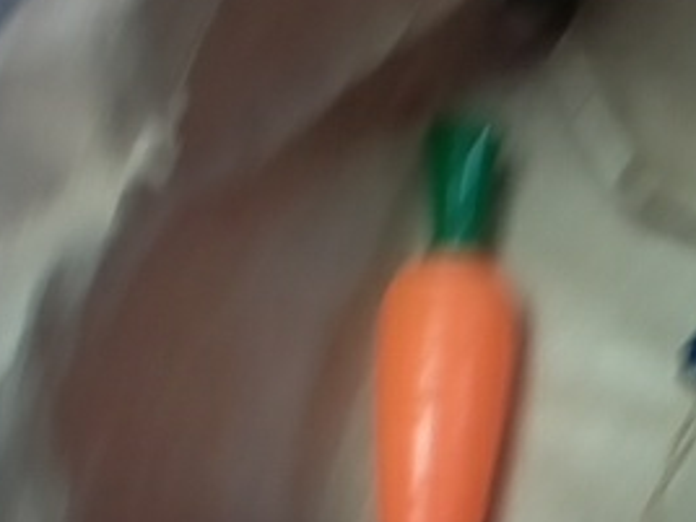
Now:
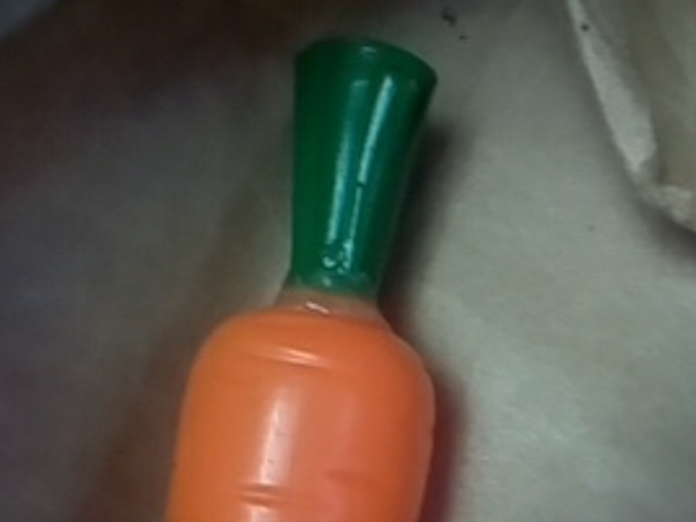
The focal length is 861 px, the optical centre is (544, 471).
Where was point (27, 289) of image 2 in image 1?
[284, 264]
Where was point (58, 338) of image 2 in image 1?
[300, 292]
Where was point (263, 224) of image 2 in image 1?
[408, 223]
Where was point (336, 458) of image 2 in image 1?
[465, 336]
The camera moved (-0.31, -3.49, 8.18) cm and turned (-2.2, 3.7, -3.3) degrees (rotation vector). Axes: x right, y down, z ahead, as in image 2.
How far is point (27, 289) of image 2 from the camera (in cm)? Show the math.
In image 1: (284, 264)
Lens distortion: too large to triangulate
Depth ≈ 10.4 cm
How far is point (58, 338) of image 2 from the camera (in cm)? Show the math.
In image 1: (300, 292)
Lens distortion: too large to triangulate
Depth ≈ 10.8 cm
